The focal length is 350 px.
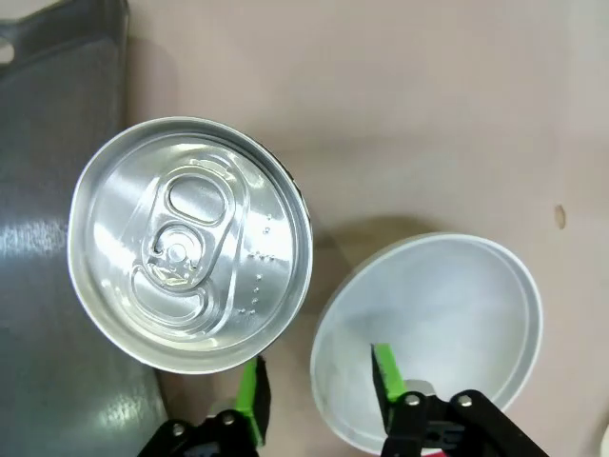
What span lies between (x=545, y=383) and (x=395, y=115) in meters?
0.26

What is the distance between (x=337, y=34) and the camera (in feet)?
0.53

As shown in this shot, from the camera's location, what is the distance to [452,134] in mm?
177

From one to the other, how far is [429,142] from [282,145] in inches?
3.19

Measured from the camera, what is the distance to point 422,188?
0.592 ft

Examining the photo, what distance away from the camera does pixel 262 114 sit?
6.55 inches

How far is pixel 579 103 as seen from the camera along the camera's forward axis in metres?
0.19

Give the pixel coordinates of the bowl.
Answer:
[447,315]

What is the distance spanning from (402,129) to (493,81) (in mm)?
76

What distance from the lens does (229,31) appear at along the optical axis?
15.6 cm

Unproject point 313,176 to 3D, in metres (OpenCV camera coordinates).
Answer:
(0.008, -0.030, 0.173)

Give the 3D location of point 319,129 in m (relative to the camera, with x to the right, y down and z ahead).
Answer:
(0.011, -0.054, 0.169)

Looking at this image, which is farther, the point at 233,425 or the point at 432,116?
the point at 432,116

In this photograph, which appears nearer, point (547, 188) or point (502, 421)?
point (502, 421)

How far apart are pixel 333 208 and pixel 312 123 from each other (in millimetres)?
45

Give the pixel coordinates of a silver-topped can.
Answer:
(191, 243)

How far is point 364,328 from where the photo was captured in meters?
0.18

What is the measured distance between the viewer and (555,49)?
177 millimetres
